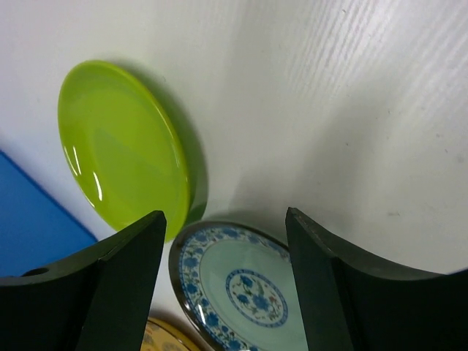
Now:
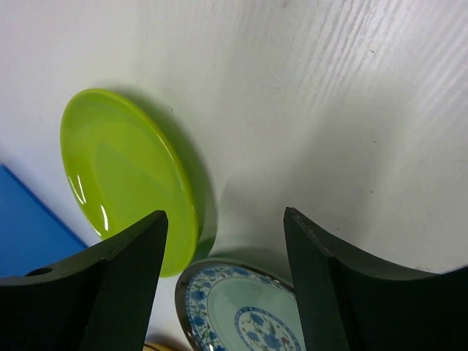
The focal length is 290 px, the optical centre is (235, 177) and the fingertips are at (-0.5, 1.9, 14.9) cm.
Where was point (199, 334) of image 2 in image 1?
[192, 301]
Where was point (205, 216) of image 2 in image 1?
[196, 186]
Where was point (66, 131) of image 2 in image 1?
[63, 103]
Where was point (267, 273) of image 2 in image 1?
[255, 229]
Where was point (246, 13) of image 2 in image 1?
out of view
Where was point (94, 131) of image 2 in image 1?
[93, 103]
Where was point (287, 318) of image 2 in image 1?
[274, 276]
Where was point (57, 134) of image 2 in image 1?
[54, 110]
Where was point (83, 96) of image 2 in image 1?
[83, 67]
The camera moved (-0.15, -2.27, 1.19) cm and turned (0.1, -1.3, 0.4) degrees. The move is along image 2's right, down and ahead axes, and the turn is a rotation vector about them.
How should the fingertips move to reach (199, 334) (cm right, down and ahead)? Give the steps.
Match in image 1: (192, 301)
Lens distortion: small
With the camera's turn undone = (192, 301) rotated by (-0.1, 1.3, -0.4) degrees = (200, 301)
Disparity in y = 301 − 334 = -33 px
Pixels from centre = 301 − 177 = 124 px
Depth = (focal length × move down − pixels from centre × move ahead) ÷ disparity = (290 × (-2.27) − 124 × 1.19) ÷ (-33) = (-658.3 − 147.56) ÷ (-33) = -805.86 ÷ (-33) = 24.4 cm
Right of the camera = (x − centre x) × depth ÷ focal length = (199 − 235) × 24.4 ÷ 290 = -3.0 cm
Down from the camera = (y − centre y) × depth ÷ focal length = (334 − 177) × 24.4 ÷ 290 = 13.2 cm
Offset = (right, down, depth) − fingertips = (-3.0, 13.2, 24.4) − (-0.5, 1.9, 14.9) = (-2.5, 11.3, 9.5) cm
Between the fingers? no
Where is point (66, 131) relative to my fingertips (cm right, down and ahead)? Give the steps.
Match in image 1: (63, 103)
Lens distortion: small
With the camera's turn undone = (63, 103) rotated by (-0.1, 1.3, -0.4) degrees = (71, 106)
Disparity in y = 106 − 131 = -25 px
Pixels from centre = 106 − 177 = -71 px
Depth = (focal length × move down − pixels from centre × move ahead) ÷ disparity = (290 × (-2.27) − (-71) × 1.19) ÷ (-25) = (-658.3 − (-84.49)) ÷ (-25) = -573.81 ÷ (-25) = 23.0 cm
Right of the camera ≈ -13.6 cm
Down from the camera ≈ -3.7 cm
Offset = (right, down, depth) − fingertips = (-13.6, -3.7, 23.0) − (-0.5, 1.9, 14.9) = (-13.1, -5.6, 8.1) cm
Between the fingers? no
